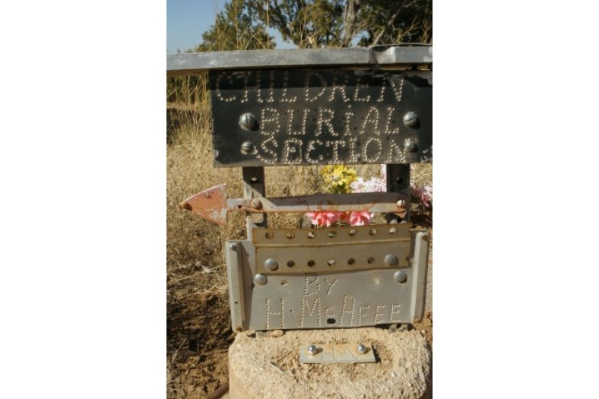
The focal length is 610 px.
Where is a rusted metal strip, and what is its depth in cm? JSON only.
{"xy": [300, 203], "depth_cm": 92.9}
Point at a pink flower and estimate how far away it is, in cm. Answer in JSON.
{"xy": [324, 217], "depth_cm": 126.0}
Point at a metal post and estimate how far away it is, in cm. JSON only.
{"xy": [254, 192], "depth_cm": 94.1}
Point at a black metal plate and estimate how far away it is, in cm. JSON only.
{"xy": [320, 116], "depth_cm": 87.6}
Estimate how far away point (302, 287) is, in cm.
94.7
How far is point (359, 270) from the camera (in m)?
0.94
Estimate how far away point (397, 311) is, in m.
0.97
